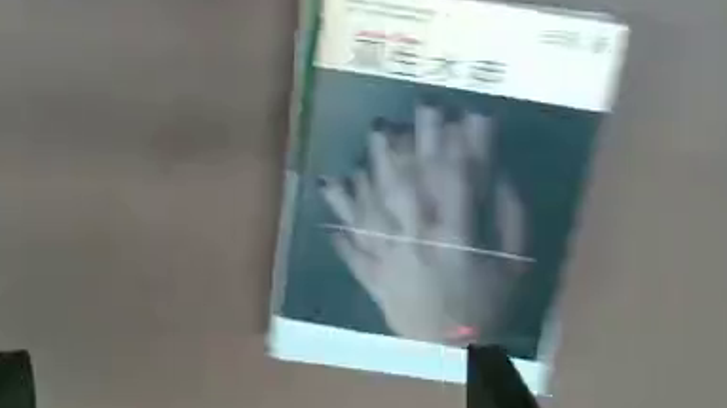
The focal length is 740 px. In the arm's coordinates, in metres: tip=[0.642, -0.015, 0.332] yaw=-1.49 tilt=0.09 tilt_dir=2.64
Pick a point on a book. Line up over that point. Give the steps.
Book: pixel (448, 114)
Spot straight below the gripper: (306, 98)
Gap right in the image ≈ 0.083 m
Gap up in the image ≈ -0.009 m
Image right, in the arm's axes = (cos(yaw), sin(yaw)) = (cos(-1.49), sin(-1.49)) = (0.081, -0.997)
Image up, in the arm's axes = (-sin(yaw), cos(yaw)) = (0.997, 0.081)
Move = gap right × image right + gap up × image up = 0.083 × (0.081, -0.997) + (-0.009) × (0.997, 0.081) = (-0.002, -0.083) m
Goal = tip + move = (0.642, -0.015) + (-0.002, -0.083) = (0.640, -0.098) m
Length of the move = √((-0.002)² + (-0.083)²) = 0.083 m
Lined up before the move (within 0.02 m)? 0.083 ≥ 0.02, so no
